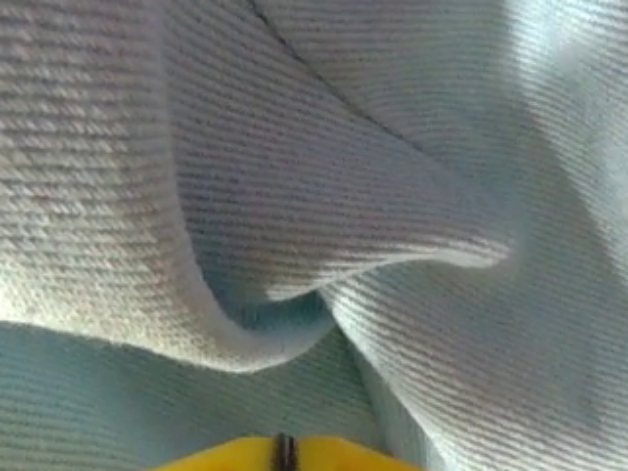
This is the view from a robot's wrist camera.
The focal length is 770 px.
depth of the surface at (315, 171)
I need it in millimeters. It's roughly 102 millimeters from the lens.
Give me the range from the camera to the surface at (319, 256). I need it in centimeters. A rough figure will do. It's about 10 centimeters away.
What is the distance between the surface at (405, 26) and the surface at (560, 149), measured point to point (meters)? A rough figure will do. My estimate is 0.03 meters.
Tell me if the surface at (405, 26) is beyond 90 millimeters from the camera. Yes
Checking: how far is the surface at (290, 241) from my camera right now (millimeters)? Close to 101 millimeters.
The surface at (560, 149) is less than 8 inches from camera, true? Yes
